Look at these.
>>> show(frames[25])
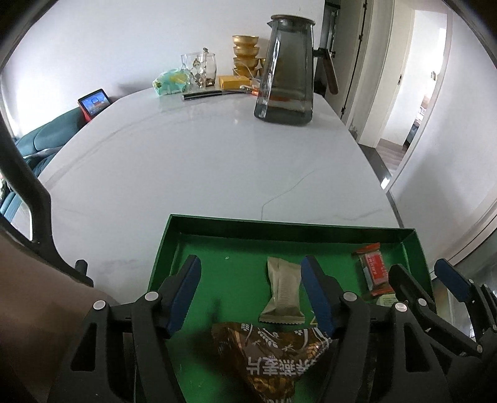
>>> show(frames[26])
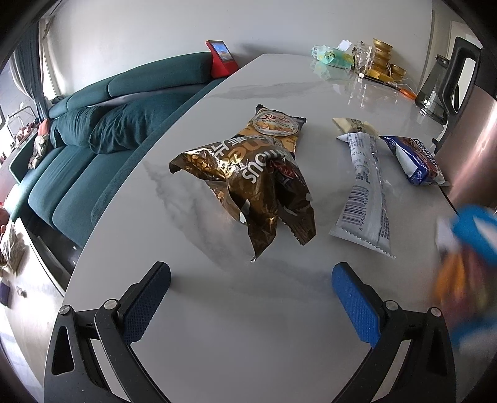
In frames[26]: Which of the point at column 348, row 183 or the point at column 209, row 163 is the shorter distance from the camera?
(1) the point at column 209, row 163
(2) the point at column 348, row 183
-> 1
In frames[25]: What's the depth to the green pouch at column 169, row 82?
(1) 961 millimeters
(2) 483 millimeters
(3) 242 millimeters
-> 2
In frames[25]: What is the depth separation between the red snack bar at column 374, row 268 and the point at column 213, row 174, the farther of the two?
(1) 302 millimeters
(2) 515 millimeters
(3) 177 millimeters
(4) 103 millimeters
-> 4
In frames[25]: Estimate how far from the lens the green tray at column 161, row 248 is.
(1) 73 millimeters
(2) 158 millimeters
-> 2
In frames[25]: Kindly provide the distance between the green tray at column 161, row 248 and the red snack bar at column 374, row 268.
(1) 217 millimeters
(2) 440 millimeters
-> 1
